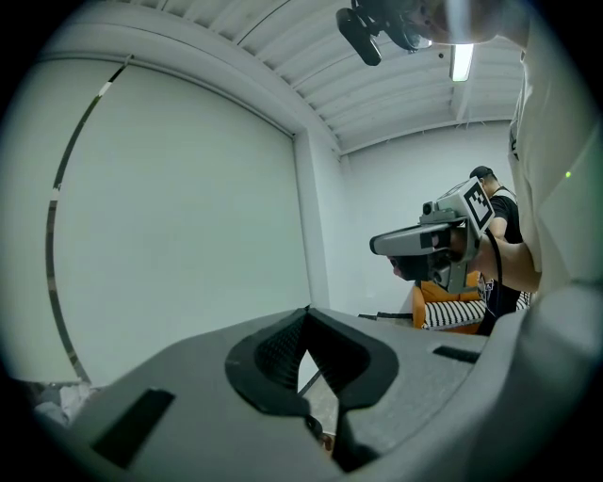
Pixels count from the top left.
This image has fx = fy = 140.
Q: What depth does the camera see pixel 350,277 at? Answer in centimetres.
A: 180.7 cm.
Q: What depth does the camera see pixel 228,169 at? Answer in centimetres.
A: 86.1 cm.
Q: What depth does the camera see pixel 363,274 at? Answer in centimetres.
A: 206.6 cm.
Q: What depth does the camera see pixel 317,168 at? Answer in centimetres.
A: 143.6 cm.
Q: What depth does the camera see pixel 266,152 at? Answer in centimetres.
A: 115.5 cm.
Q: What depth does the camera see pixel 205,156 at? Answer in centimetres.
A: 72.9 cm.
